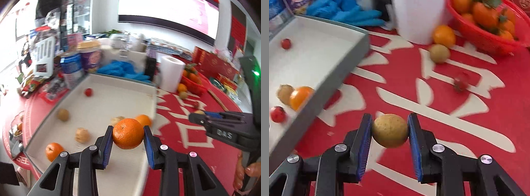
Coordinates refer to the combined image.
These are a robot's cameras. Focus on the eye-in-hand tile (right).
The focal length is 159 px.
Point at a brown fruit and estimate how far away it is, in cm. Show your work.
Location: (439, 53)
Opposite edges: (429, 48), (447, 59)
Size in the image = √((447 − 429)² + (59 − 48)²) = 21 px
True size ≈ 2.7 cm
Depth = focal length × true size ÷ size in the image = 159 × 2.7 ÷ 21 = 20.4 cm
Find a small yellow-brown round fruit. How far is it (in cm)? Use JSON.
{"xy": [390, 130], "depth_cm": 10.2}
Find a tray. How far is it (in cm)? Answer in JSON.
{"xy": [327, 50], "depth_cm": 25.0}
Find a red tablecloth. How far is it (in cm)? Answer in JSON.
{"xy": [478, 132], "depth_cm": 15.0}
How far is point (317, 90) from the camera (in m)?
0.17
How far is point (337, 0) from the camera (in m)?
0.27
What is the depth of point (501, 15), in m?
0.21
